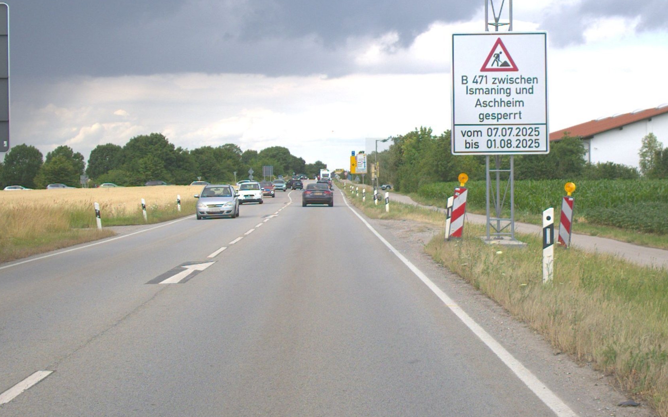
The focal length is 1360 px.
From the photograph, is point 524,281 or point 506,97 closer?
point 524,281

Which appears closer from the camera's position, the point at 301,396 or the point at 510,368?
the point at 301,396

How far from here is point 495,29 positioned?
27869 millimetres

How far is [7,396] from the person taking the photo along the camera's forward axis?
9.26 m

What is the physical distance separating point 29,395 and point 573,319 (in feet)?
18.1

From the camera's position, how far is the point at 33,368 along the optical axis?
10.7 m

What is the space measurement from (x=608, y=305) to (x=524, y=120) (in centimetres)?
1472

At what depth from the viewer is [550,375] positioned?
1037 cm

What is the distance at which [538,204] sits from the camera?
6070 cm

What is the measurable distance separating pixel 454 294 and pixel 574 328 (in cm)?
541

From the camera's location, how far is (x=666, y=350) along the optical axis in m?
10.00

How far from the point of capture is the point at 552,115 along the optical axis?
27.7m

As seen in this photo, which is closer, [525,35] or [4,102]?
[525,35]

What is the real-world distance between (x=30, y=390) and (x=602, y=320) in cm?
525

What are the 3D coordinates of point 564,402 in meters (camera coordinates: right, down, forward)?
(1.55, 1.29, 9.14)

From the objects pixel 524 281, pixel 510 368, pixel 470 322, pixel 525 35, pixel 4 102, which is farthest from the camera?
pixel 4 102

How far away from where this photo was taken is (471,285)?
746 inches

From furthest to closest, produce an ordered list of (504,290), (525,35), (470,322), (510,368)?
(525,35) > (504,290) > (470,322) > (510,368)

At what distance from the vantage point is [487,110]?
27764 millimetres

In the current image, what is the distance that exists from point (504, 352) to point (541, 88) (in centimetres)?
1669

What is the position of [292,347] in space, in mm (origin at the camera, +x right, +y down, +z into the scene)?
(-369, 1224, 12059)

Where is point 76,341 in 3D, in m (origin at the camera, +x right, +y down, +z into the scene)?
(-2.36, 1.22, 12.53)

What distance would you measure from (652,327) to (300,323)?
3.96m
